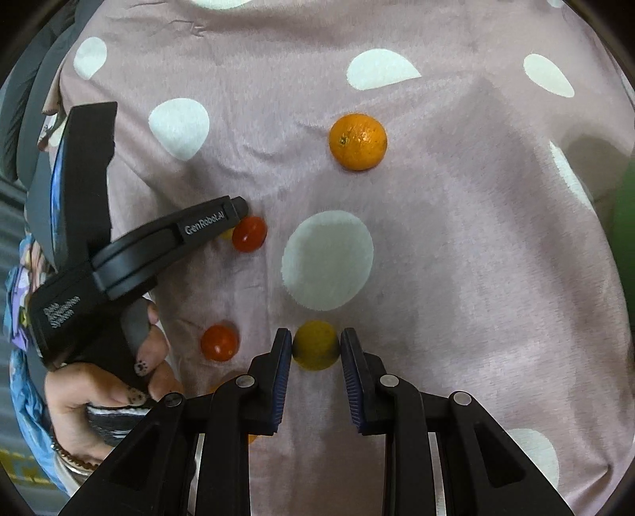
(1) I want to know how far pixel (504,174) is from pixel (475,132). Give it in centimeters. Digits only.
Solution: 3.6
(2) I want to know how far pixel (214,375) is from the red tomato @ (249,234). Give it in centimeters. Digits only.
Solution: 11.2
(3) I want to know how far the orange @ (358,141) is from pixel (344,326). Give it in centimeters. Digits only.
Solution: 11.7
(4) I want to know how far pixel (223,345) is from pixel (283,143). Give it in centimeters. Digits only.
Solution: 16.3
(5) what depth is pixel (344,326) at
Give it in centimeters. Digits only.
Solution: 14.4
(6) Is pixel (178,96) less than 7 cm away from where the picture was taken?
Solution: nope
